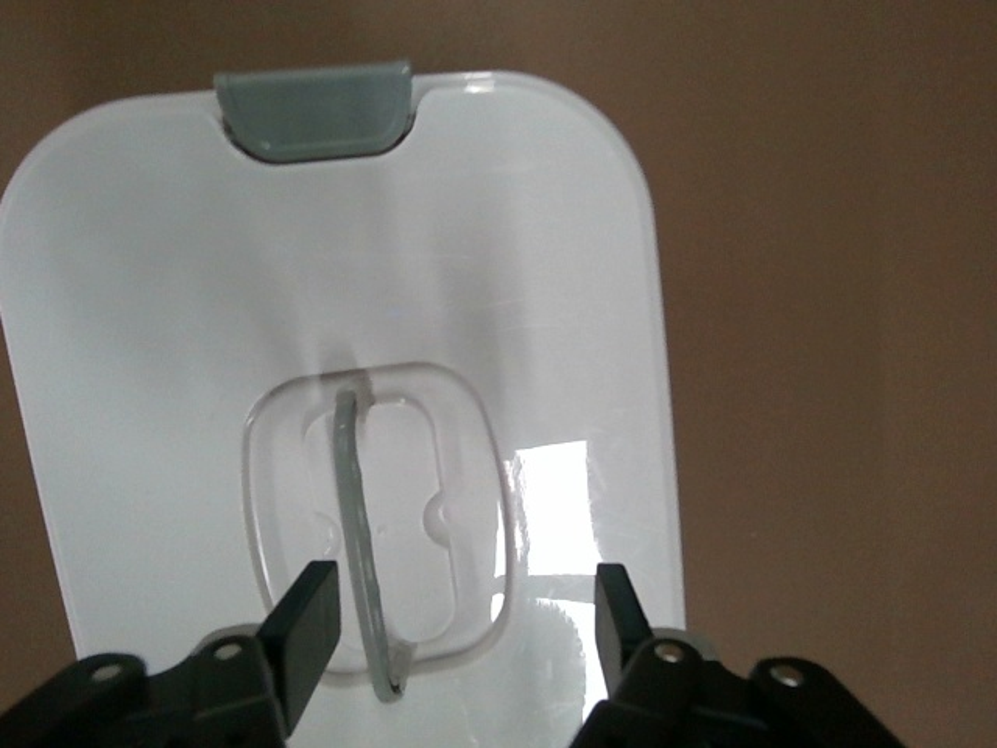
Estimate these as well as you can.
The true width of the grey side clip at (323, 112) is 2.8 cm.
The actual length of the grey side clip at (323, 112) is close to 6.2 cm.
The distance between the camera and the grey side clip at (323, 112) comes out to 20.1 cm.
